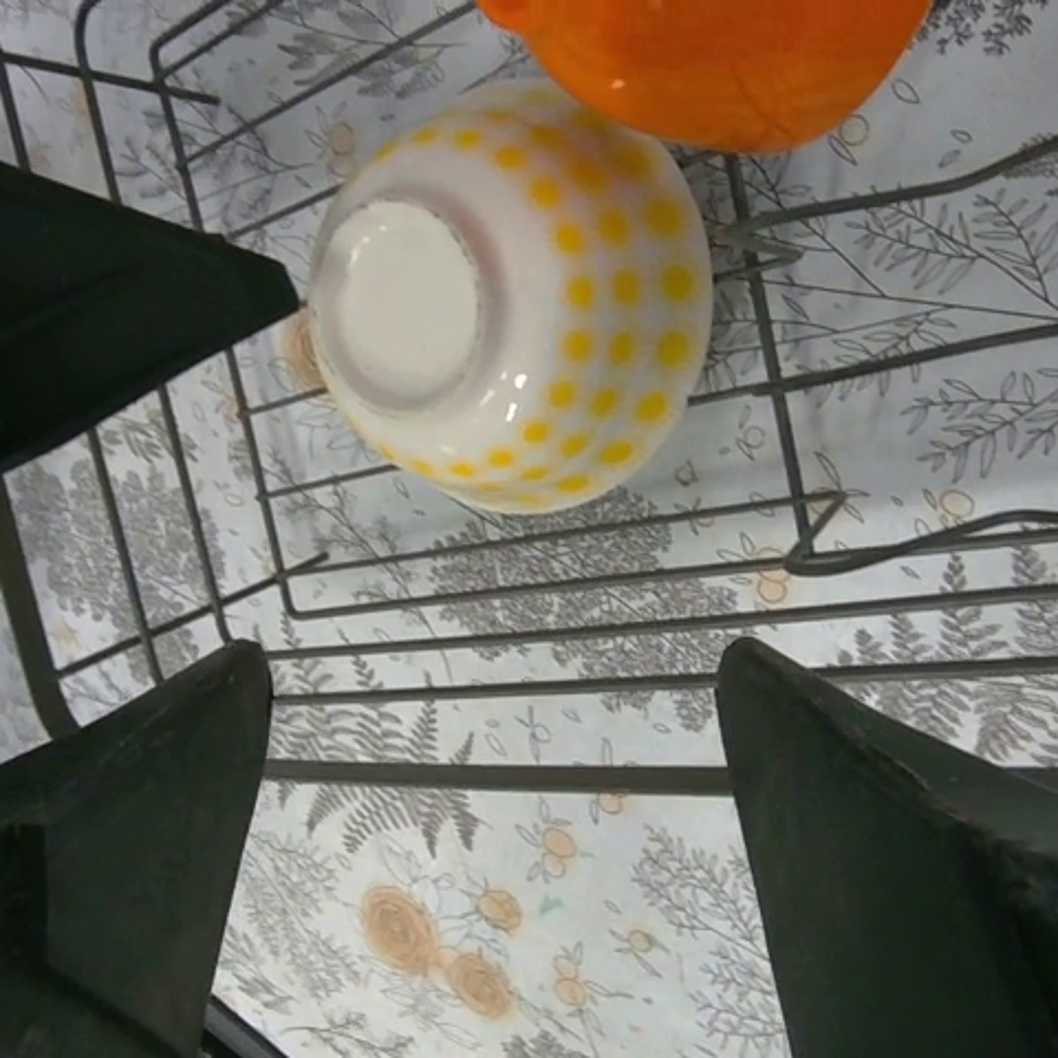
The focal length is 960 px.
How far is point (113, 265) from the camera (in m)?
0.20
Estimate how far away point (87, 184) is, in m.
0.40
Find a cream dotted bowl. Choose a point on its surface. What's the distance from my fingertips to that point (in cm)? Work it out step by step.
Where the fingertips would meet: pixel (493, 657), depth ~ 14.9 cm
Cream dotted bowl: pixel (512, 254), depth ~ 21.8 cm
Forward = object depth - fingertip depth = 21.8 - 14.9 = 6.9 cm
Right of the fingertips ~ 0.4 cm
Down from the fingertips ~ -8.4 cm
Distance = sqrt(forward**2 + right**2 + down**2) = sqrt(6.9**2 + 0.4**2 + (-8.4)**2) = 10.9 cm
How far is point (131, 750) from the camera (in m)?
0.10
